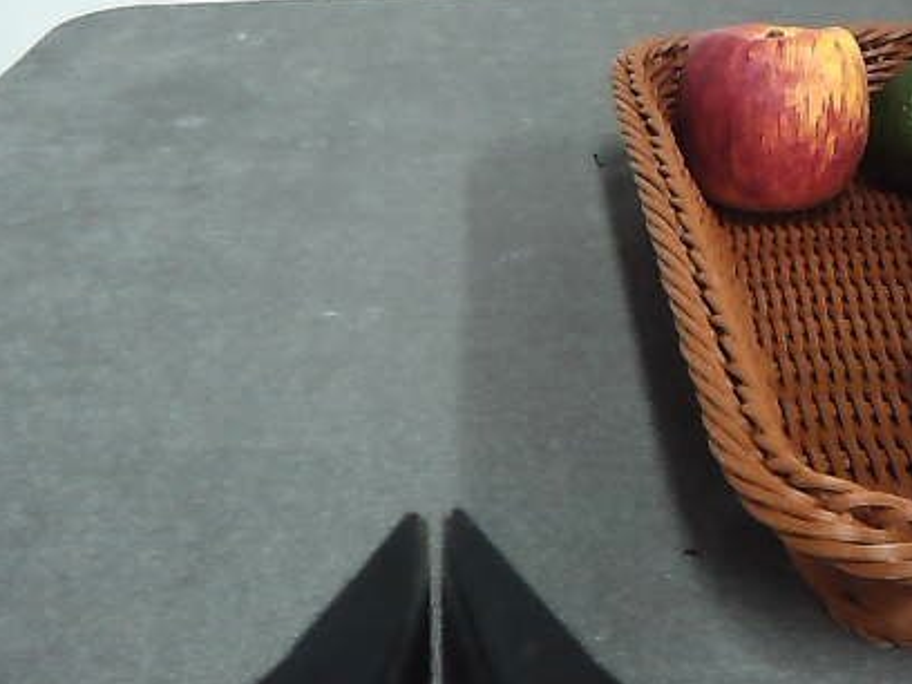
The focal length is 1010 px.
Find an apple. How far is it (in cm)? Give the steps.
Position in the image: (770, 117)
Opposite edges: (676, 117), (868, 117)
Apparent size = 868 - 676 = 192 px
Real size ≈ 6.8 cm
Depth = focal length · real size / apparent size = 1010 · 6.8 / 192 = 35.8 cm
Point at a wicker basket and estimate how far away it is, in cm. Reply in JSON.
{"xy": [810, 314], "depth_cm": 34.1}
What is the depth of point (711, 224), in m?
0.370
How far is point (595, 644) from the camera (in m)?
0.246
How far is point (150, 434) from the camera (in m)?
0.319
